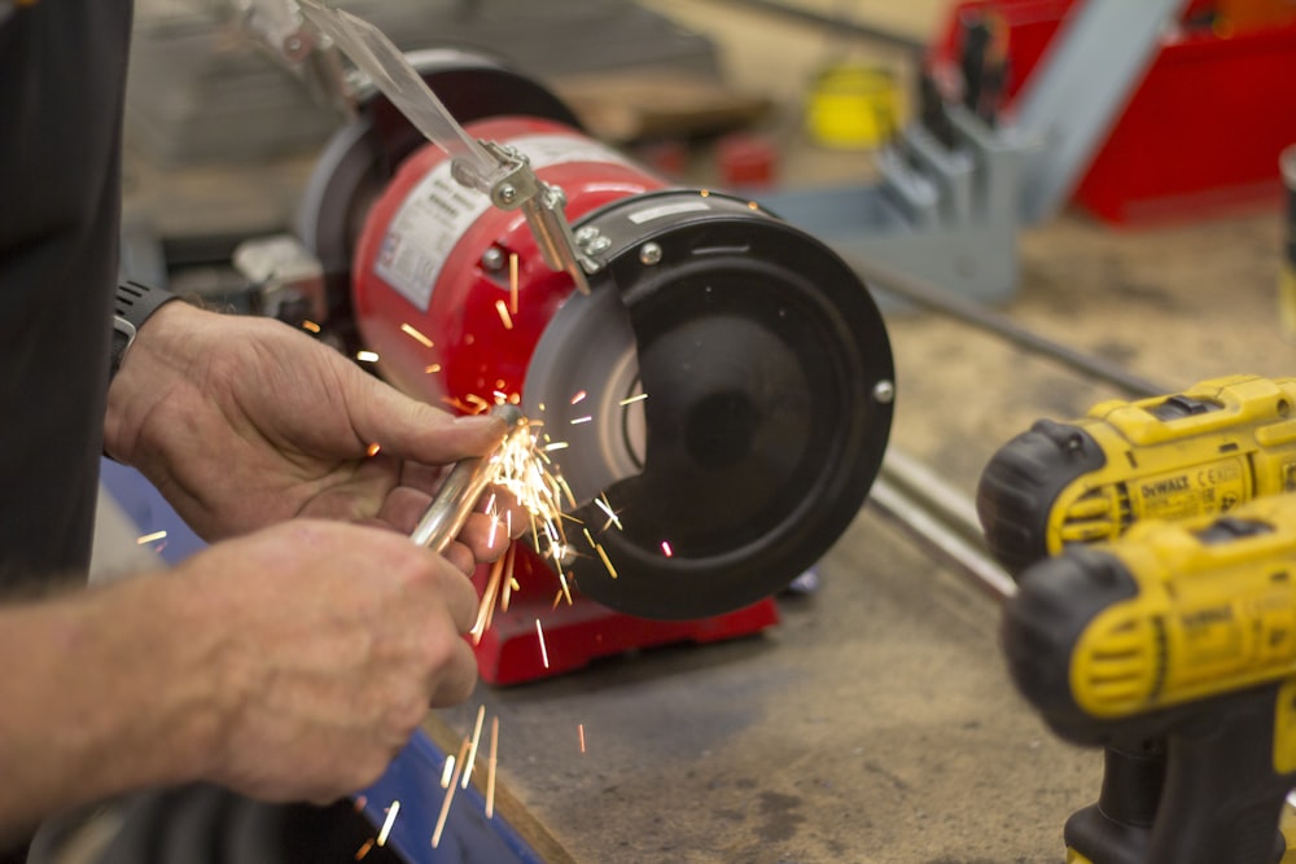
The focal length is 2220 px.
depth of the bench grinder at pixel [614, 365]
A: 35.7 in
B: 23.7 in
A
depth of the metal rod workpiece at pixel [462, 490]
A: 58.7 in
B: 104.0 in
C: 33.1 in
C
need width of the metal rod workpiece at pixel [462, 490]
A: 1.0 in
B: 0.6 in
B
